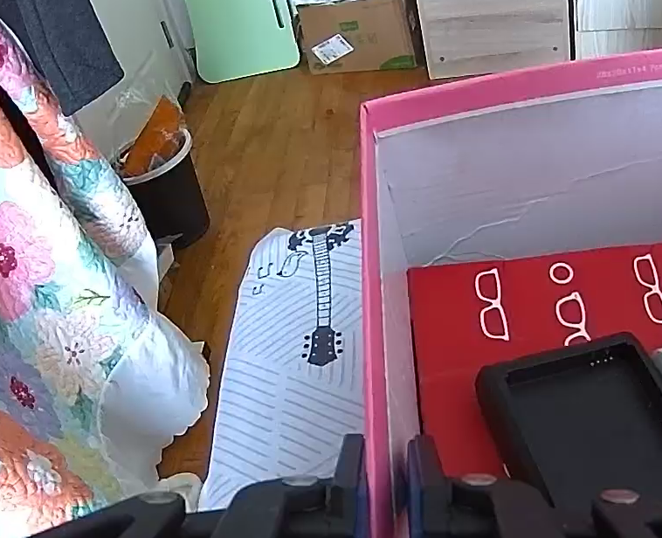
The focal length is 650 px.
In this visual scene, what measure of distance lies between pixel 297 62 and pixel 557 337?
6.977 feet

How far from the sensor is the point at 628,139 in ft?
0.772

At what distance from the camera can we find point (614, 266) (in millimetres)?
249

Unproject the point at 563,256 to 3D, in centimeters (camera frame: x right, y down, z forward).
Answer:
(9.6, -0.6, 25.7)

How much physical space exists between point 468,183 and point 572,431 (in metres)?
0.105

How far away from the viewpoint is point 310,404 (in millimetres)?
261

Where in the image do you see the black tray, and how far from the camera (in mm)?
(601,432), 192 mm

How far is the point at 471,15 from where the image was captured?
5.835 feet

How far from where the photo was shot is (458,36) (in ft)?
6.002

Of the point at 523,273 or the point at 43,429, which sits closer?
the point at 523,273

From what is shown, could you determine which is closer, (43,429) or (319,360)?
(319,360)

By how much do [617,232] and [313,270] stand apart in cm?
14.5

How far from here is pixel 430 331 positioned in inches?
9.46

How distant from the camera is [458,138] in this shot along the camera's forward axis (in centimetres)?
23.7

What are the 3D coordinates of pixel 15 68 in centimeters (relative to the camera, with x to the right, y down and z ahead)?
(-42.1, -26.7, 76.5)

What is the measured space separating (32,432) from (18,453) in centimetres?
7.8

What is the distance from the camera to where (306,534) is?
0.306 ft

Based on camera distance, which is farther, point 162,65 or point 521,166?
point 162,65

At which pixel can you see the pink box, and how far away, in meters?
(636,109), 0.227 meters
